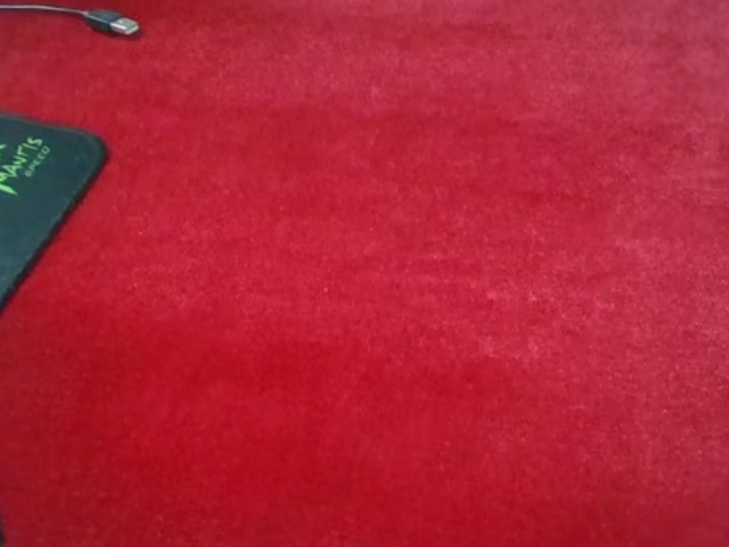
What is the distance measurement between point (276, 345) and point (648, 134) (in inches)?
9.51

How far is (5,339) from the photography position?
1.453 ft

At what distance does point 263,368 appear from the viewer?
1.413ft

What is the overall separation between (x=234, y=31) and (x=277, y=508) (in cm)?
32.4

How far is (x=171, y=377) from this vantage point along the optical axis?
42.8cm

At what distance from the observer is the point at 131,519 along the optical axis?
0.39 m

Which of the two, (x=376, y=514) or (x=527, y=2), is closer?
(x=376, y=514)

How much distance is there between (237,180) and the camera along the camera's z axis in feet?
1.67

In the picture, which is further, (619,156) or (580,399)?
(619,156)

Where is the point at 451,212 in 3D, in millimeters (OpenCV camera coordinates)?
(44, -31, 495)

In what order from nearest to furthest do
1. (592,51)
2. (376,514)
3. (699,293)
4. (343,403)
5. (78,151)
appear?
1. (376,514)
2. (343,403)
3. (699,293)
4. (78,151)
5. (592,51)

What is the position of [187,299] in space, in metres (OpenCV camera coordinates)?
(-0.084, 0.012, 0.457)

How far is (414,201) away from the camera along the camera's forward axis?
1.640 ft

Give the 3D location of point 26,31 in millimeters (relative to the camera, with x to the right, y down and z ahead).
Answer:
(-208, -149, 597)

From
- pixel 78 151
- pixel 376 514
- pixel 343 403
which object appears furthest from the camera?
pixel 78 151

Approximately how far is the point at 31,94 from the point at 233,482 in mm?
284

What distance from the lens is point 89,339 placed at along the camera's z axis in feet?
1.45

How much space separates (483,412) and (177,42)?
311 millimetres

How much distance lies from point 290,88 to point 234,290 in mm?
153

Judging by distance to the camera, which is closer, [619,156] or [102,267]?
[102,267]

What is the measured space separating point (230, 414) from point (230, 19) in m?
0.29

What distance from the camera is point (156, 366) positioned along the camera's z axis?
43.2 cm

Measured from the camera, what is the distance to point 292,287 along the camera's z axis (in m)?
0.46
